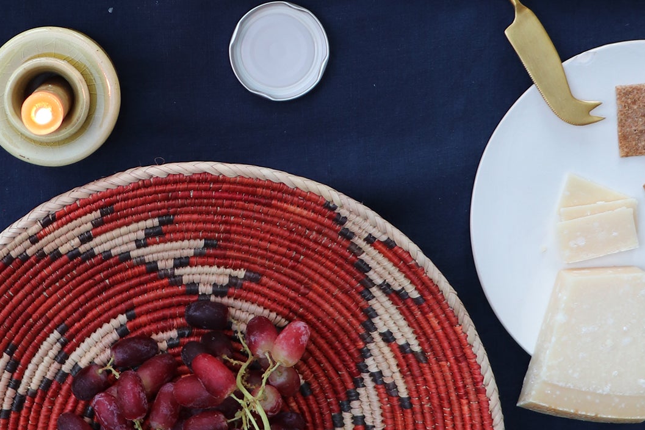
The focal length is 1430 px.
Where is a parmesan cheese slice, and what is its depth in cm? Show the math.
Location: (593, 347)
Edge pixels: (576, 418), (614, 266)
Size in the image = √((614 - 576)² + (418 - 266)²) = 157 px
Physical size ≈ 9.4 cm
Distance from the camera = focal length · physical size / size in the image = 1430 · 9.4 / 157 = 85.6 cm
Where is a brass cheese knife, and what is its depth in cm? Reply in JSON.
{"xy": [523, 25], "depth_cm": 85.7}
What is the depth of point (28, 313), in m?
0.852
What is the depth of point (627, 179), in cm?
87.1
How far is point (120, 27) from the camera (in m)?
0.885
